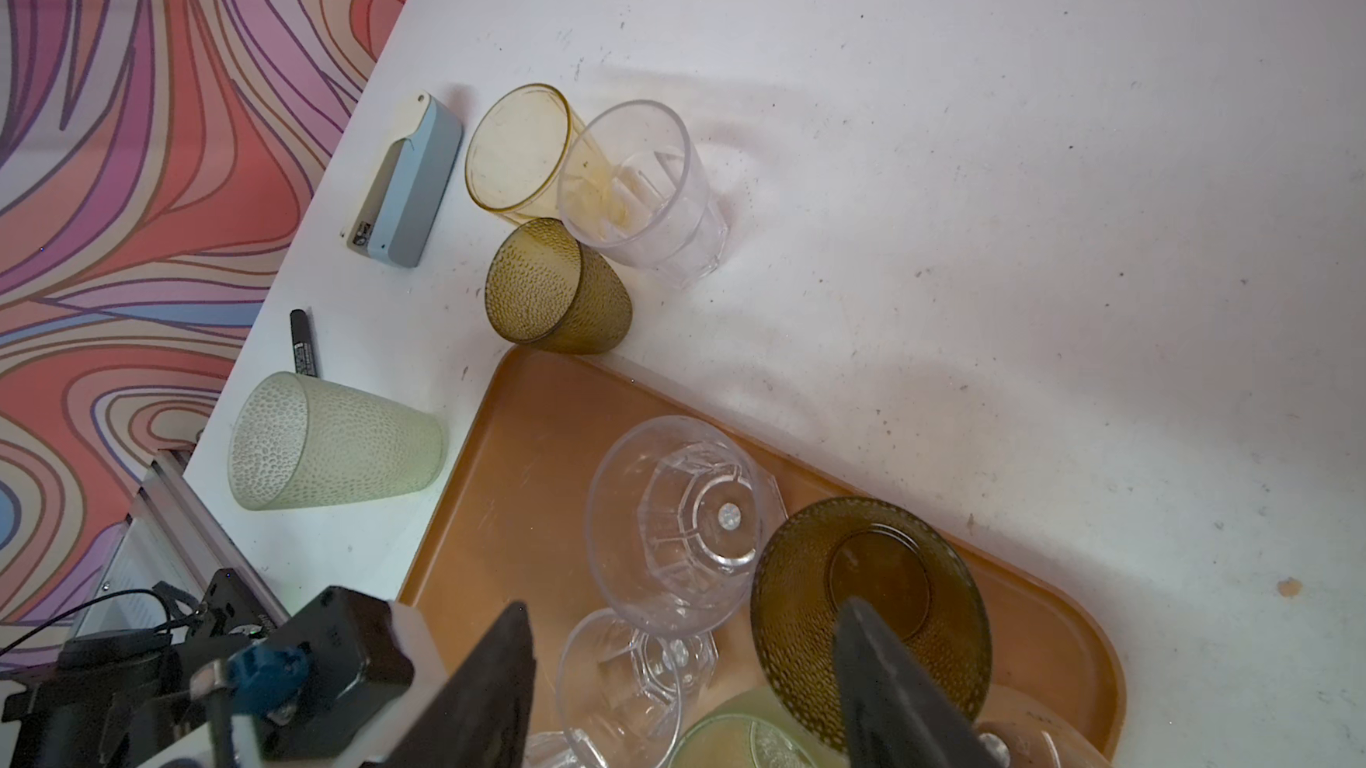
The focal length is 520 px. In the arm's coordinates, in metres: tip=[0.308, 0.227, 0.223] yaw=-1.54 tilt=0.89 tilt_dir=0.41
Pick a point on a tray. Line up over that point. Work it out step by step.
Tray: at (500, 552)
Spot straight below the gripper: (798, 575)
Gap right in the picture ≈ -0.222 m
Gap up in the picture ≈ 0.002 m
Picture right, in the arm's axes = (cos(yaw), sin(yaw)) = (cos(-1.54), sin(-1.54)) = (0.031, -1.000)
Picture up, in the arm's axes = (-sin(yaw), cos(yaw)) = (1.000, 0.031)
Move = gap right × picture right + gap up × picture up = -0.222 × (0.031, -1.000) + 0.002 × (1.000, 0.031) = (-0.005, 0.222) m
New position = tip + move = (0.308, 0.227) + (-0.005, 0.222) = (0.303, 0.449) m
Length of the move = √((-0.005)² + 0.222²) = 0.222 m
Lined up already (within 0.02 m)? 0.222 ≥ 0.02, so no
